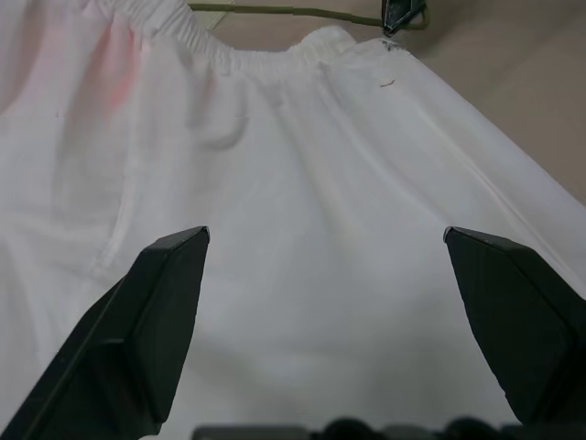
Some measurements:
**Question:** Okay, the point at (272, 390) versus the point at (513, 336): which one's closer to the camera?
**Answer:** point at (513, 336)

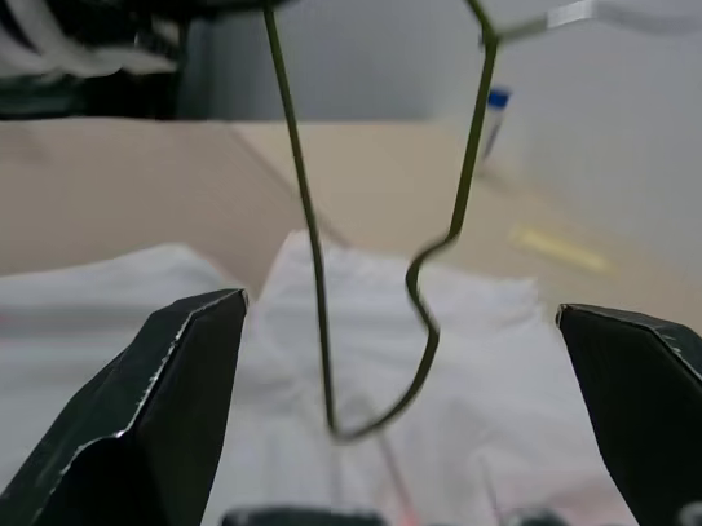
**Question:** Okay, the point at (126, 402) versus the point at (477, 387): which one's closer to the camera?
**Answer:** point at (126, 402)

